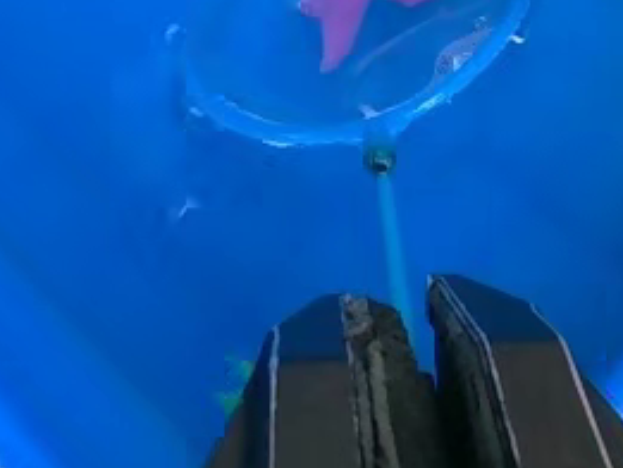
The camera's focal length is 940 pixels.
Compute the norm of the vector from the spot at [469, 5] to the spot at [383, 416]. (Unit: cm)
~11.8 cm
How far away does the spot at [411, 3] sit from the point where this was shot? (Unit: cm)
~17.5 cm
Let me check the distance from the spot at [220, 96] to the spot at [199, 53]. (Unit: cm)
~1.1 cm
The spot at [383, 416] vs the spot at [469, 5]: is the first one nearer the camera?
yes
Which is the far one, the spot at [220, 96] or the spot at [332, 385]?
the spot at [220, 96]
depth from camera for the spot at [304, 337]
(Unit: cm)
~7.8 cm
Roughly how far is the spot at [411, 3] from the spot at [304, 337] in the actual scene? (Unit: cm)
~11.2 cm
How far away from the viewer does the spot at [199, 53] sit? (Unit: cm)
~18.8 cm
